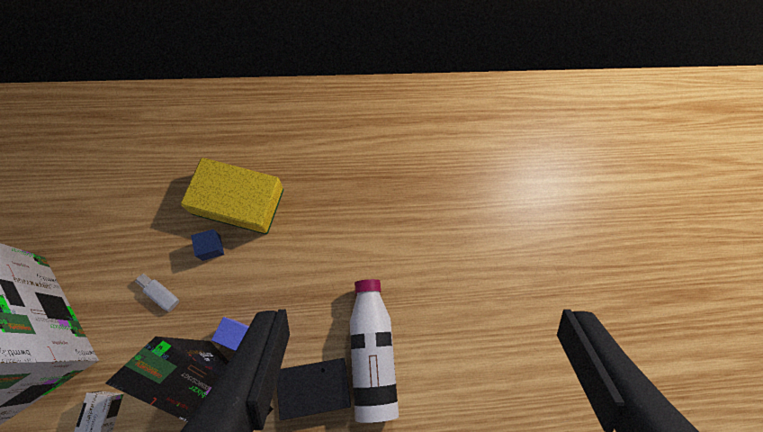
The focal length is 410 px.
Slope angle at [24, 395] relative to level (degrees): 90°
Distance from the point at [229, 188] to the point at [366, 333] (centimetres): 23.4 cm
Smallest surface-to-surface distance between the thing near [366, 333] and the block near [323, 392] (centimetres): 0.4 cm
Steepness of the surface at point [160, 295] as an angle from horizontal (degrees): 1°
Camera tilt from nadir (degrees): 19°
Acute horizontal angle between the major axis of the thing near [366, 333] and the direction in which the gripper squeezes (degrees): 85°
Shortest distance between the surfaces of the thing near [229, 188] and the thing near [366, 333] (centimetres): 12.6 cm
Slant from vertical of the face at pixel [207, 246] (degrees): 90°
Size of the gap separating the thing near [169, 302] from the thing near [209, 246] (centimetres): 4.9 cm
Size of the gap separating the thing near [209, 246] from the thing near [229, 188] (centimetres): 1.5 cm
